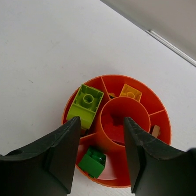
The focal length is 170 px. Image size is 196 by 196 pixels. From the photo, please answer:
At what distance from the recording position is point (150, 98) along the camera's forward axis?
0.831ft

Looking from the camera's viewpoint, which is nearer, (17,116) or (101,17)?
(17,116)

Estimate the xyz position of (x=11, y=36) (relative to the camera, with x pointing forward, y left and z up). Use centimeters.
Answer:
(35.4, 17.3, 12.4)

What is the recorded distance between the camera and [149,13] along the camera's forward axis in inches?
17.05

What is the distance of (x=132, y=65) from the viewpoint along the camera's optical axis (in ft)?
1.25

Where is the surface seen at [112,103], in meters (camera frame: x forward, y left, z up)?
(0.214, -0.019, -0.007)

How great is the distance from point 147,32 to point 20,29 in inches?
11.94

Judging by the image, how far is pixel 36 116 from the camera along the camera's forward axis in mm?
301

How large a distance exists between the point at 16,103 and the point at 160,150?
286 mm

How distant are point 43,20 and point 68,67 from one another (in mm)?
127

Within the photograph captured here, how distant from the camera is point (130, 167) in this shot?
10.2 centimetres

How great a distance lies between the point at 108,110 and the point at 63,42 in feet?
0.71

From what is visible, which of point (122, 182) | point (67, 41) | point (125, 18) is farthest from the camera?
point (125, 18)

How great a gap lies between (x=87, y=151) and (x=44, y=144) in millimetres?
153

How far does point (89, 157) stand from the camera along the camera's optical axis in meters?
0.22

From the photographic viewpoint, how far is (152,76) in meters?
0.38

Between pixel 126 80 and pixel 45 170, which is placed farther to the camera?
pixel 126 80

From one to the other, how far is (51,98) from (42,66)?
0.229 ft

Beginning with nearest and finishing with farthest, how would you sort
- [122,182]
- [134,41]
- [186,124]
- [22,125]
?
[122,182] < [22,125] < [186,124] < [134,41]

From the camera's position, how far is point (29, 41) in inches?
14.07

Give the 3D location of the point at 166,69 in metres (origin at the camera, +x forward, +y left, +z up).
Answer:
(0.395, -0.162, 0.067)

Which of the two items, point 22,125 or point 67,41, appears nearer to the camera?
point 22,125

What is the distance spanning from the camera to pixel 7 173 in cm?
4.9
